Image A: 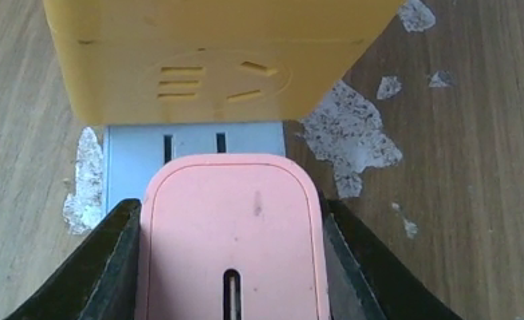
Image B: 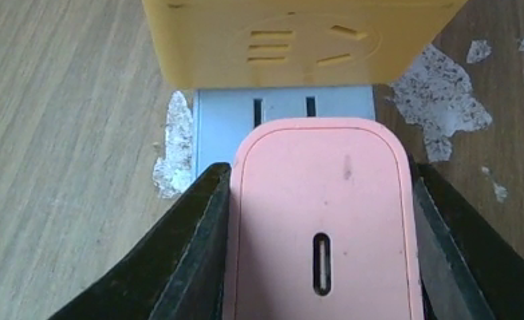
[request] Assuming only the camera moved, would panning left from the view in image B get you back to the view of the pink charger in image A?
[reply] No.
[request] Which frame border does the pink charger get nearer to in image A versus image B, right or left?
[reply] Left.
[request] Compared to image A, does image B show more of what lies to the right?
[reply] No.
